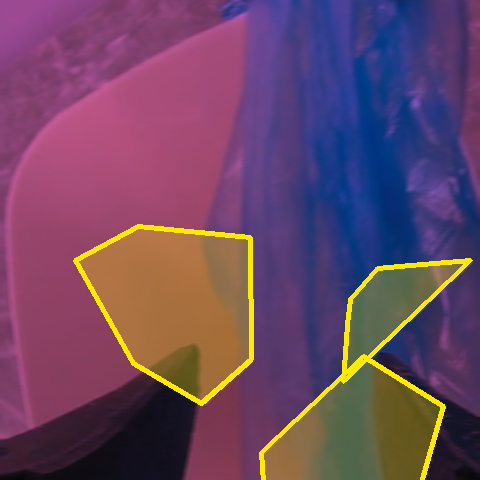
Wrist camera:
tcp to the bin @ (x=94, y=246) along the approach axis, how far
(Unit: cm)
11.8

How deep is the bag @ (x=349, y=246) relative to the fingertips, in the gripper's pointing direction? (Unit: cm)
5.0

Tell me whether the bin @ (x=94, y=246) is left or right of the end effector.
left

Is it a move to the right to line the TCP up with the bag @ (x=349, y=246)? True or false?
True

